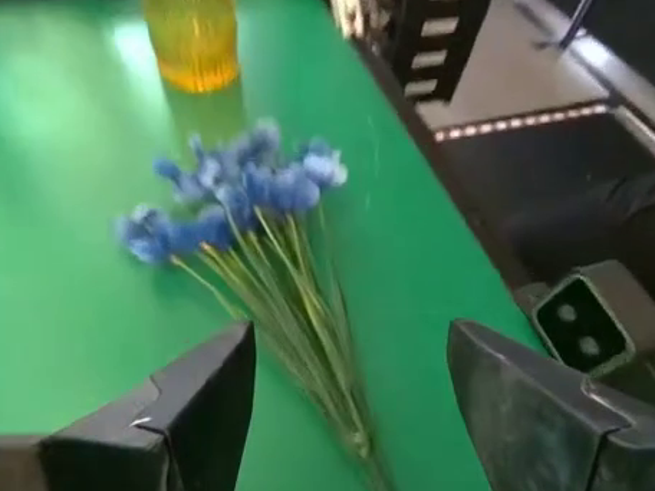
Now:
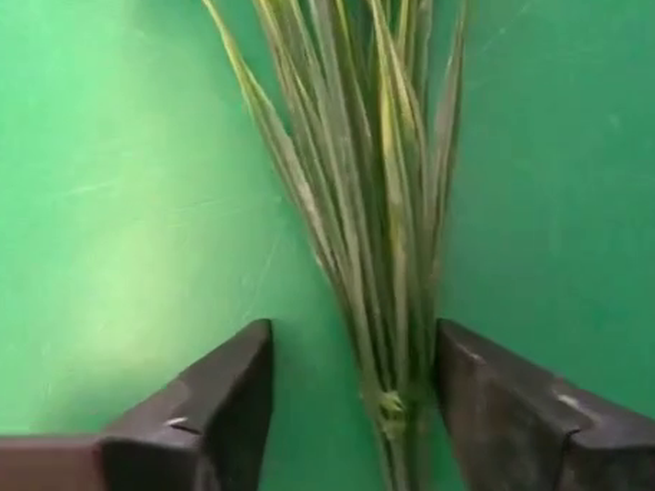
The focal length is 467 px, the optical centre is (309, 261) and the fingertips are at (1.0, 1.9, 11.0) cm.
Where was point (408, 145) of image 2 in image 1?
[324, 319]
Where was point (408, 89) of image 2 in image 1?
[317, 298]
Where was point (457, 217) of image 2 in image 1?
[365, 362]
